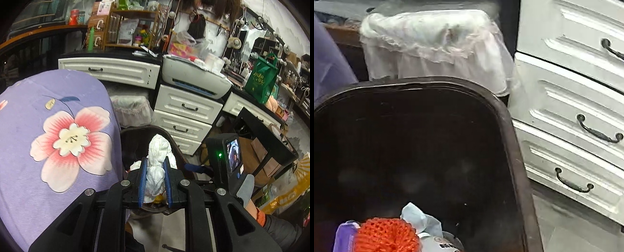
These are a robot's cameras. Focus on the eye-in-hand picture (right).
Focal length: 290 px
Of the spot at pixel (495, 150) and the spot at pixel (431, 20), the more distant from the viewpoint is the spot at pixel (431, 20).
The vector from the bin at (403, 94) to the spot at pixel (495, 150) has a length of 11.4 cm.
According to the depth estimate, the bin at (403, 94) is 30.7 cm from the camera.
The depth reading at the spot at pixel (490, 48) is 57.5 cm.
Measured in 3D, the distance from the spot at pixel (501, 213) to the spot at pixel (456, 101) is 12.5 cm.
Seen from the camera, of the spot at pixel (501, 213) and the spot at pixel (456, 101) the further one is the spot at pixel (456, 101).
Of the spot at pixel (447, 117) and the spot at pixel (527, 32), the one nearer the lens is the spot at pixel (447, 117).
